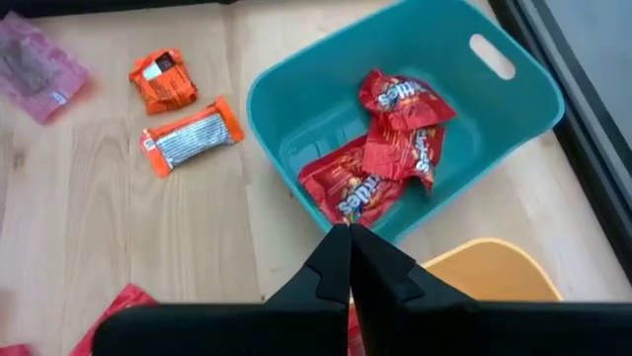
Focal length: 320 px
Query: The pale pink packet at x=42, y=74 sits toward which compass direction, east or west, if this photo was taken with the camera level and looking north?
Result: west
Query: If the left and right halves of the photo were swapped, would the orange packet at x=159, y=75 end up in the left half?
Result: no
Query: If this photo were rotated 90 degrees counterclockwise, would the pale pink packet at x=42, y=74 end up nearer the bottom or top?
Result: bottom
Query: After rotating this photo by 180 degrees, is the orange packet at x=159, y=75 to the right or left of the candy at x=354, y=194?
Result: right
